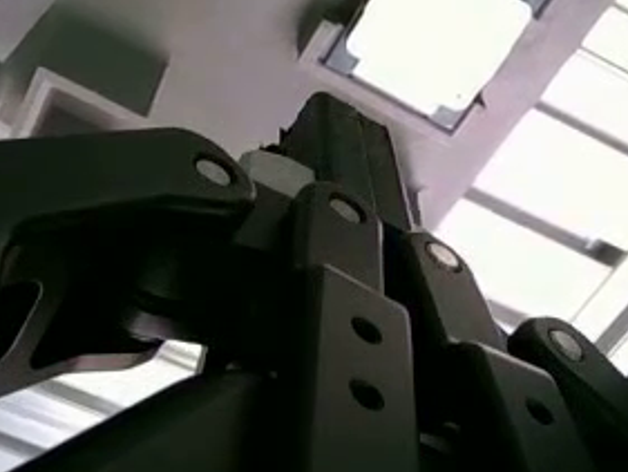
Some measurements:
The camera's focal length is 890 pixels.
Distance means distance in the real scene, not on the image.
Q1. The spot at pixel column 412, row 153 to the spot at pixel column 184, row 417, how far? A rough figure will do.
A1. about 225 millimeters

Q2. The spot at pixel column 222, row 108 to the spot at pixel column 553, row 10, how far? A rough figure will do.
A2. about 106 millimeters

Q3. The spot at pixel column 483, row 376 to the spot at pixel column 407, row 294, how far? A rough figure will do.
A3. about 24 millimeters

Q4. Along the viewing direction, how far away is the spot at pixel column 553, row 10? A rough figure will do.
A4. about 254 millimeters

Q5. Is the spot at pixel column 483, row 376 farther from the camera than the spot at pixel column 407, row 294? Reply YES or NO.
A5. NO

Q6. Along the viewing direction, how far away is the spot at pixel column 412, row 153? A rough figure will do.
A6. about 296 millimeters

Q7. I'd like the distance from the camera to the spot at pixel column 184, row 417. A rough figure will do.
A7. about 79 millimeters

